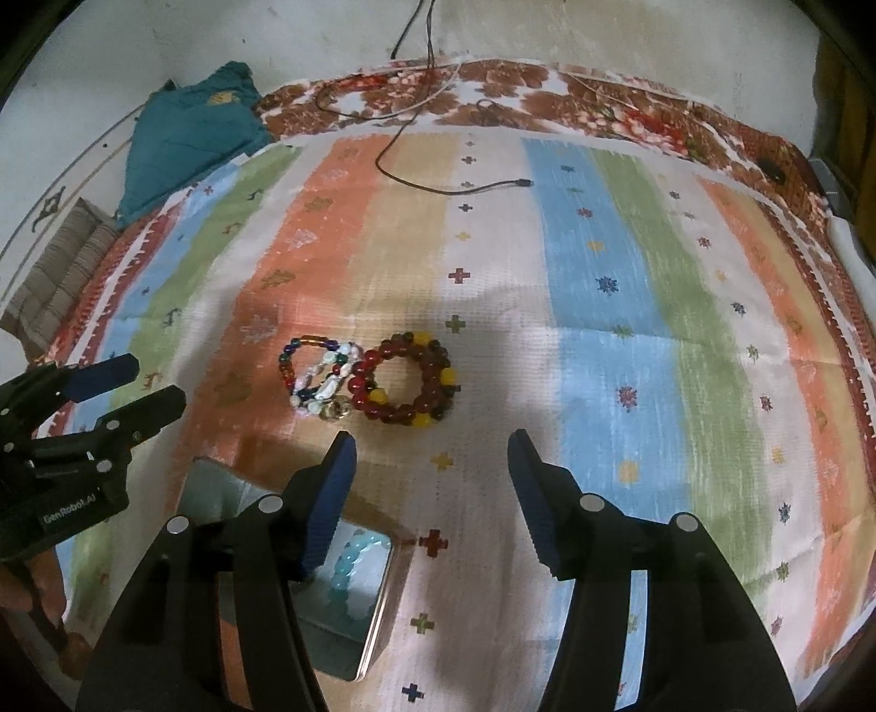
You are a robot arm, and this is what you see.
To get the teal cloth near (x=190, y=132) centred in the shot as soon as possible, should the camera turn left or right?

left

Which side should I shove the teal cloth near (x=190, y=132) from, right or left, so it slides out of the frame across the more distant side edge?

left

